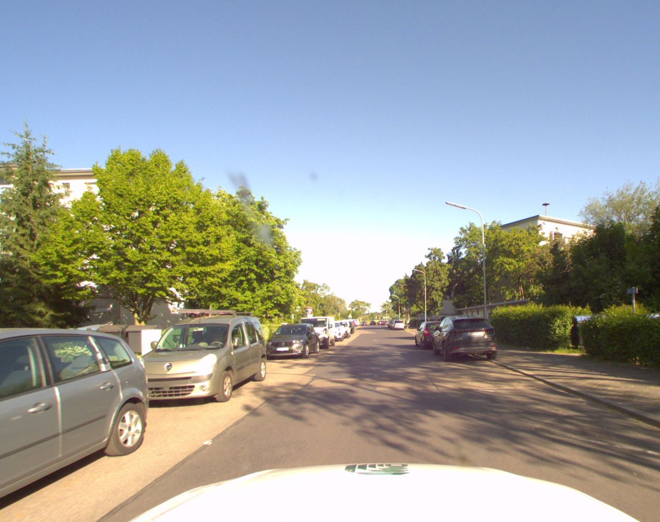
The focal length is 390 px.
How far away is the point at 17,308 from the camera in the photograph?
22217 mm

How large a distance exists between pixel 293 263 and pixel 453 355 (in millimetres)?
18601

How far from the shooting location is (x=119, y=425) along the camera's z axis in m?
4.67

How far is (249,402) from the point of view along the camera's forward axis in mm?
7879

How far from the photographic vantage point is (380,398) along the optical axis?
7366 millimetres

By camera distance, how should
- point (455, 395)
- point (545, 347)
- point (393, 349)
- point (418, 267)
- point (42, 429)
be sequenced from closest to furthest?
point (42, 429), point (455, 395), point (545, 347), point (393, 349), point (418, 267)

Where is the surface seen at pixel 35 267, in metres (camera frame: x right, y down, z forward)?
(-15.94, 0.56, 23.23)

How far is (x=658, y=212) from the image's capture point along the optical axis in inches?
756

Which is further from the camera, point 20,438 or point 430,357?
point 430,357

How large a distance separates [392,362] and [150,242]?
40.9ft

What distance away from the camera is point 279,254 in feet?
101

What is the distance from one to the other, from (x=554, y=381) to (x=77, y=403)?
901cm

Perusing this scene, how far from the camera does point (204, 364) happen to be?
767 centimetres

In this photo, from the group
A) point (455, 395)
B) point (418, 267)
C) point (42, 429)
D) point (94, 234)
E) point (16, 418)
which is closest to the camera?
point (16, 418)

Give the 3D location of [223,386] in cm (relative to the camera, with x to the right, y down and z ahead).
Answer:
(-209, 247, 770)

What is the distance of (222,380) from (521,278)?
47.8 metres

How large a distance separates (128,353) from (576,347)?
16228 millimetres

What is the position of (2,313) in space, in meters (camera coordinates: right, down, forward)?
(-16.77, 2.85, 21.85)

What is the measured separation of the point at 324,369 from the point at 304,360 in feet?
12.3

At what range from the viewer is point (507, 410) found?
6.03 meters

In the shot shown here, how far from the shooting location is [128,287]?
20.3 metres

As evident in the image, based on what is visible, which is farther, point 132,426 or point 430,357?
point 430,357

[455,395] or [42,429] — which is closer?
[42,429]
